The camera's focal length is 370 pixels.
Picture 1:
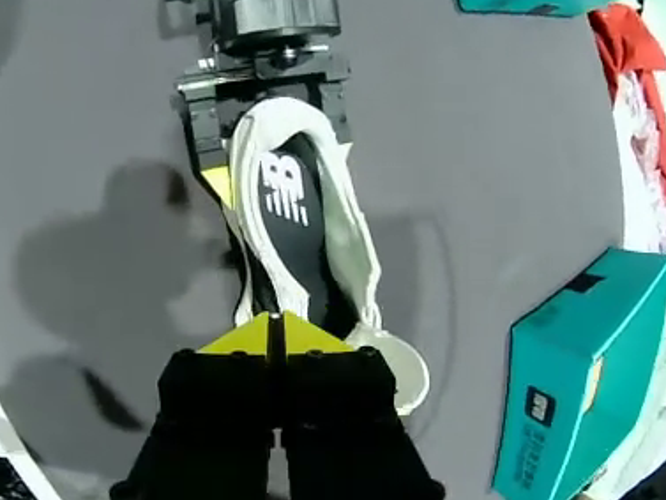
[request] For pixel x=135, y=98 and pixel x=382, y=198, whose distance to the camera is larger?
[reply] Pixel x=382, y=198
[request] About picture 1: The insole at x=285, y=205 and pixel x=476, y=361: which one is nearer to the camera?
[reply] The insole at x=285, y=205
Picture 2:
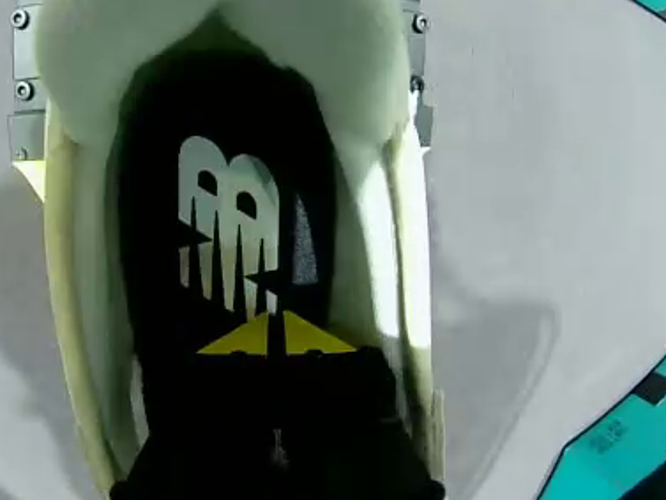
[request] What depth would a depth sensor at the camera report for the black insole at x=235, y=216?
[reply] Approx. 9.9 cm
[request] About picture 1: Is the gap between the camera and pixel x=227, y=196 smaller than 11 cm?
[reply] No
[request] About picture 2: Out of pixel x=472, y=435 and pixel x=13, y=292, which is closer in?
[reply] Pixel x=13, y=292
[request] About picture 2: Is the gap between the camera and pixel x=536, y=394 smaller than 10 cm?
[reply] No
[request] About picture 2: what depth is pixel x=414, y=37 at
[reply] Approx. 10.2 cm
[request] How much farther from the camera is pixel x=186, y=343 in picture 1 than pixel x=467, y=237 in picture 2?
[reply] 14.1 cm
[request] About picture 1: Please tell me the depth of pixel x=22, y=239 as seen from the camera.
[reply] Approx. 25.1 cm
